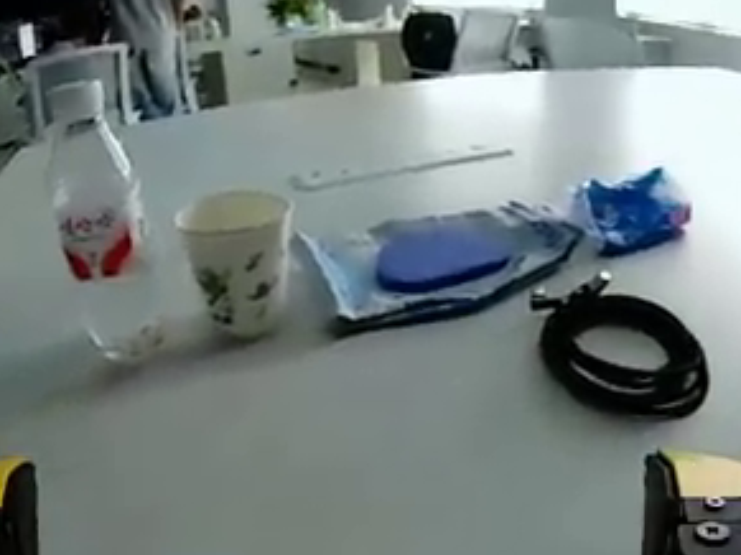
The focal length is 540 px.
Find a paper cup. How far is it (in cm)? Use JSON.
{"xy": [225, 253], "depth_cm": 31.4}
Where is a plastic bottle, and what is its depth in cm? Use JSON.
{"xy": [100, 227], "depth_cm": 29.0}
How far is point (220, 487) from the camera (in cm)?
23.6
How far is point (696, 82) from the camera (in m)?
1.235
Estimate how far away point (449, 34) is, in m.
2.429
